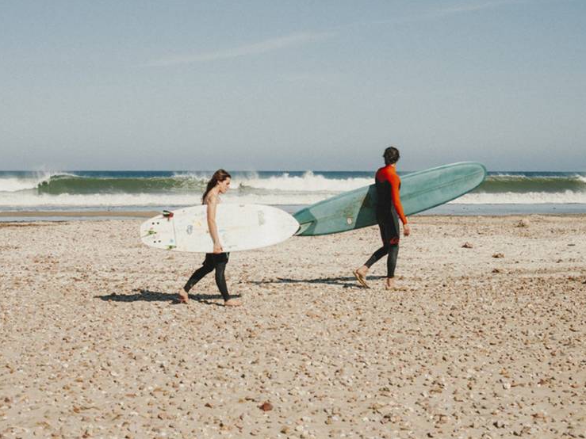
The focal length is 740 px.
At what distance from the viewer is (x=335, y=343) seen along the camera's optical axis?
661cm

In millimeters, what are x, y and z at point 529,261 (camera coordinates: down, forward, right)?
(720, 12567, 4084)

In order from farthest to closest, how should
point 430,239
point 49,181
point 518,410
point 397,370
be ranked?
point 49,181 > point 430,239 > point 397,370 > point 518,410

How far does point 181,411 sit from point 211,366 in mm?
1082

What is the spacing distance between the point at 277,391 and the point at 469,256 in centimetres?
869

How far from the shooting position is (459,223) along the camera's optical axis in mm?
20676

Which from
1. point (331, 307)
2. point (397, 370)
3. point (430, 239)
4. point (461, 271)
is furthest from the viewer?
point (430, 239)

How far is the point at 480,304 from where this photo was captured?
8.28m

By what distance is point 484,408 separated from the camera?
4.88 meters

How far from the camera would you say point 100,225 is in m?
20.3

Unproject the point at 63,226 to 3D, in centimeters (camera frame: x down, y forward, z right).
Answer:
(18, 2004, -612)

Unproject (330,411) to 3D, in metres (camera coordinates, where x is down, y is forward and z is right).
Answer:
(1.27, 4.85, 0.25)

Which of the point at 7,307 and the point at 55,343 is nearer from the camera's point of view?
the point at 55,343

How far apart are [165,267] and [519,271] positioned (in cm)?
562

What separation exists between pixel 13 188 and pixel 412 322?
3959 centimetres

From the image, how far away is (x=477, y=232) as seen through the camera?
17.9m

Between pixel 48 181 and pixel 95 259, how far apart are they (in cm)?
3174

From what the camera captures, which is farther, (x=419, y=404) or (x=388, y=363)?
(x=388, y=363)

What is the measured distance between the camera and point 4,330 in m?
7.27

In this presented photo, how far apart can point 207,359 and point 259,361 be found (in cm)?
45

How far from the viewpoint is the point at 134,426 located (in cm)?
457

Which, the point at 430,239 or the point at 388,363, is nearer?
the point at 388,363

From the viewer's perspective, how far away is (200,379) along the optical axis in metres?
5.58
